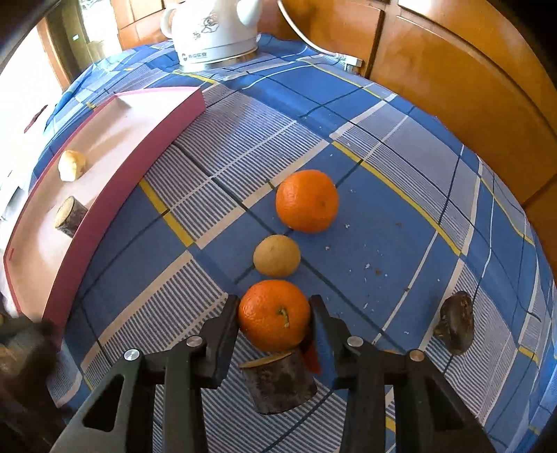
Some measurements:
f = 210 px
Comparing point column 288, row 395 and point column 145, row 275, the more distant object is point column 145, row 275.
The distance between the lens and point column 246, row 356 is 115 millimeters.
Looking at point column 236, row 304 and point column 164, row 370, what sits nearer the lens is point column 164, row 370.
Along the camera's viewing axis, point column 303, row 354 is 96 millimeters out.
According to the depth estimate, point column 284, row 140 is 181 millimeters from the camera.
